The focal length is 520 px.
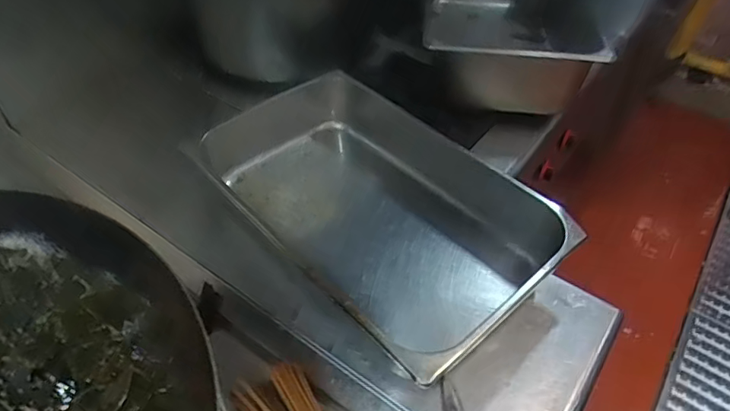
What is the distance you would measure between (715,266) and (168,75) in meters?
1.683

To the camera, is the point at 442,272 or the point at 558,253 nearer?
the point at 558,253

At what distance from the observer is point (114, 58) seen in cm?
112.5

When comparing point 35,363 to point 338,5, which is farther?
point 338,5

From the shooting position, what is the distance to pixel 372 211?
31.77 inches

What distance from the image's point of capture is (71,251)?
545mm

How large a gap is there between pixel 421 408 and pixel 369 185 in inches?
14.61

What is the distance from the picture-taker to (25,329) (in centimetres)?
48.9

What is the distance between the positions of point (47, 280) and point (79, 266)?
0.031 meters

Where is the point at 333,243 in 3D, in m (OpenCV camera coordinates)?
(-0.046, 0.056, 0.758)

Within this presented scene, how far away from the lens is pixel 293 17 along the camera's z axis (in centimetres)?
99.5

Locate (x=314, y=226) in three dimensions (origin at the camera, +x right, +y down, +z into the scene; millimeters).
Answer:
(-77, 32, 789)

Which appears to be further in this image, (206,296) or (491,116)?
(491,116)

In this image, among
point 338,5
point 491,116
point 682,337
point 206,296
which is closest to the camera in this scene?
point 206,296

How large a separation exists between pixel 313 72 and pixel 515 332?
0.628m

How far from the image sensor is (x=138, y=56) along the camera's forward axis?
112.0cm

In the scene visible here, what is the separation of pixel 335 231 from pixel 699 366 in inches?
49.41

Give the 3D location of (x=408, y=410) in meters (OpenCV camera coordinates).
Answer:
(0.051, 0.238, 0.604)

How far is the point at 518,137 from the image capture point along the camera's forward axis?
37.63 inches

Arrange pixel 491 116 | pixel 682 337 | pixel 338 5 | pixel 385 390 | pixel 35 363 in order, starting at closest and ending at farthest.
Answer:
pixel 35 363 < pixel 385 390 < pixel 491 116 < pixel 338 5 < pixel 682 337

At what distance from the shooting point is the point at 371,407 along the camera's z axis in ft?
2.021

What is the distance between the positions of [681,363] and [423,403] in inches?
47.27

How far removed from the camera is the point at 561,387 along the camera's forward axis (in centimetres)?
63.1
